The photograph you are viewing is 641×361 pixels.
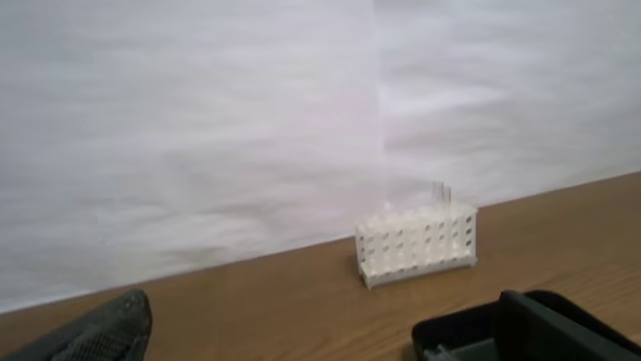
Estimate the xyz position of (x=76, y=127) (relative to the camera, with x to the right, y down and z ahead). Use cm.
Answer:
(-37.8, -8.2, 54.1)

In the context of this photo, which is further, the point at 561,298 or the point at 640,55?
the point at 640,55

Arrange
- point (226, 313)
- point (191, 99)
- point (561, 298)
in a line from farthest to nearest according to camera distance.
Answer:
1. point (191, 99)
2. point (226, 313)
3. point (561, 298)

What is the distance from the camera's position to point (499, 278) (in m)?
0.51

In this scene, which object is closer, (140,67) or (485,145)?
(140,67)

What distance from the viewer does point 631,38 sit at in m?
0.75

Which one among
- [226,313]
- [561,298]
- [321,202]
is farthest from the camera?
[321,202]

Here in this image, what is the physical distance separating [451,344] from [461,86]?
0.48 metres

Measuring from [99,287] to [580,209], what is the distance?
91.8 centimetres

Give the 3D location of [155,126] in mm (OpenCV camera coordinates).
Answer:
(-266, -87, 568)

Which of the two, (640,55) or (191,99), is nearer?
(191,99)

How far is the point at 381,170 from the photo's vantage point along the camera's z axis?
686 mm

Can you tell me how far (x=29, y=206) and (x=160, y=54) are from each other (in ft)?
1.04

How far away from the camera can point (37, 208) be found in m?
0.56

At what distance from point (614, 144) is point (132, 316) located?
1037 mm

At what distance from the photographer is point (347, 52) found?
61.3cm

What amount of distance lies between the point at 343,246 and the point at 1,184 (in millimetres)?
564

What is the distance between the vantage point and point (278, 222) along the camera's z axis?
26.03 inches

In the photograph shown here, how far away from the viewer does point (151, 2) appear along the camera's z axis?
0.52 metres

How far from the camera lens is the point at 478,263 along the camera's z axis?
55.6 centimetres

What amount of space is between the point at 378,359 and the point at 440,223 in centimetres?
21.8

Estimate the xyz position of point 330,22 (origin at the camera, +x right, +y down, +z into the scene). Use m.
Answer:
(0.018, -0.266, 0.593)

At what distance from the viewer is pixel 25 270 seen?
0.57m
